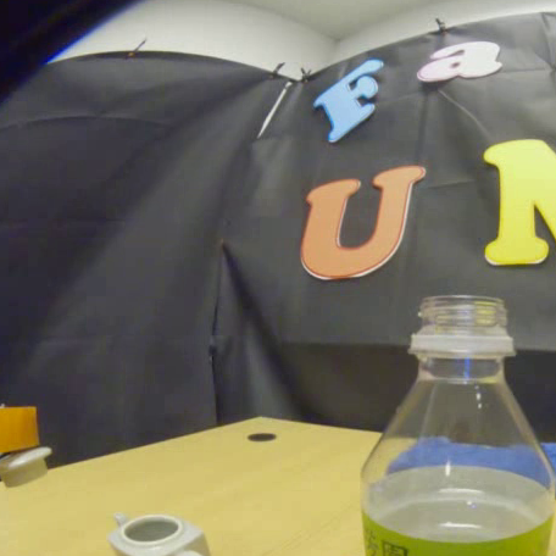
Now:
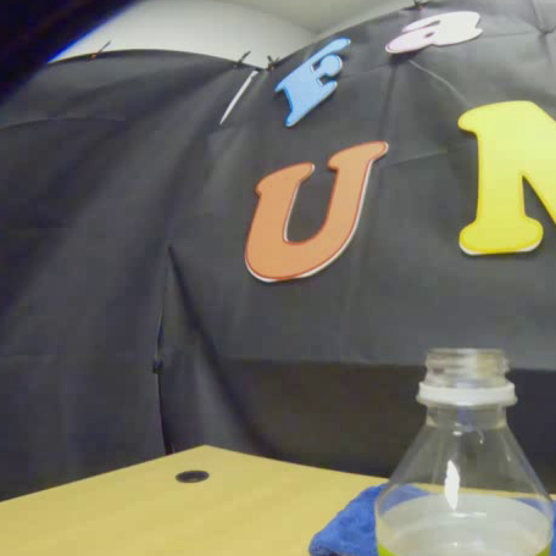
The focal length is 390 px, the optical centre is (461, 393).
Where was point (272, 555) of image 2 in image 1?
[348, 476]
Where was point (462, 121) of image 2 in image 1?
[487, 155]
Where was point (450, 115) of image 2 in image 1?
[476, 147]
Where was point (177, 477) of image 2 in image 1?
[248, 437]
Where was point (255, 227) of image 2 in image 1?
[308, 232]
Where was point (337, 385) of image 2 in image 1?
[384, 363]
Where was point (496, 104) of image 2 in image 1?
[514, 141]
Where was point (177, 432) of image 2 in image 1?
[230, 407]
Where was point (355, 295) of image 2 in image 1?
[401, 293]
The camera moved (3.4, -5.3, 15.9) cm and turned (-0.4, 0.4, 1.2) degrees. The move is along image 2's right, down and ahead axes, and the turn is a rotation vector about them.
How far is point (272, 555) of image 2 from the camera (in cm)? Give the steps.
In image 1: (348, 476)
Lens distortion: too large to triangulate
Depth by eye ≈ 30.2 cm
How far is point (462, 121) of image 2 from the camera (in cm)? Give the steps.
In image 1: (487, 155)
Lens distortion: too large to triangulate
Depth by eye ≈ 47.8 cm
